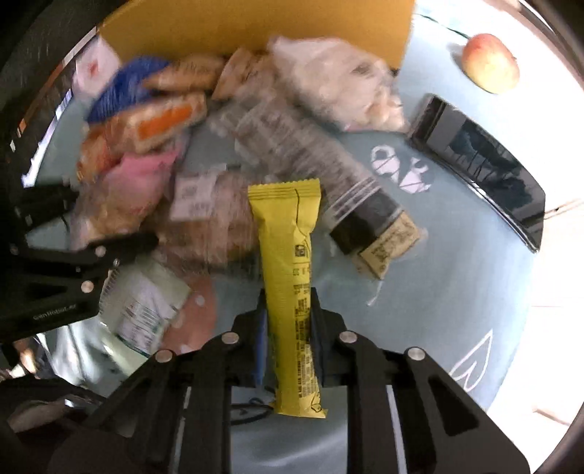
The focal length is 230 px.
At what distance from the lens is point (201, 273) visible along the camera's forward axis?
0.140m

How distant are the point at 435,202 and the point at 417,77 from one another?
0.141 metres

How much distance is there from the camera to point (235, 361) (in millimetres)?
69

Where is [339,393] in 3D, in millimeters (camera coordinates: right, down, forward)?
(32, 99, 117)

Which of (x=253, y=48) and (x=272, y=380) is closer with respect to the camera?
(x=272, y=380)

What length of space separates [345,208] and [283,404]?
0.114 meters

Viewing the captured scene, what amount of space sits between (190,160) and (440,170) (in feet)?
0.637

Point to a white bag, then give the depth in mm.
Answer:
[336,80], 96 mm

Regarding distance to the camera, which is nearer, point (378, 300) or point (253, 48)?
point (378, 300)

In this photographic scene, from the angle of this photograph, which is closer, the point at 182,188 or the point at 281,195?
the point at 281,195

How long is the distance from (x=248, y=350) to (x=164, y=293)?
0.101 m

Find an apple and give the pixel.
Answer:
[491, 62]

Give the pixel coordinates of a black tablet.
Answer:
[482,157]

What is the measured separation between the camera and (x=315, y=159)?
116 millimetres

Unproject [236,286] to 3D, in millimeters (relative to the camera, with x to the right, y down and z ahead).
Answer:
(-34, 30, 138)

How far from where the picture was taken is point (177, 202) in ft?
0.411

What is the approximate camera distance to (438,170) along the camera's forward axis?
0.135 m

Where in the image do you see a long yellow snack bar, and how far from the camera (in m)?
[287,237], 0.100 m

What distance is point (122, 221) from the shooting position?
4.47 inches

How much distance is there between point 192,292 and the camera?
0.141 m

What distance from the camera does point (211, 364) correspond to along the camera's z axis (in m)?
0.062

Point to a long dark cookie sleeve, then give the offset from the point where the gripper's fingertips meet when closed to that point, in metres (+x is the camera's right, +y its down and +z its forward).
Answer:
(310,157), offset (0.010, -0.081, -0.013)
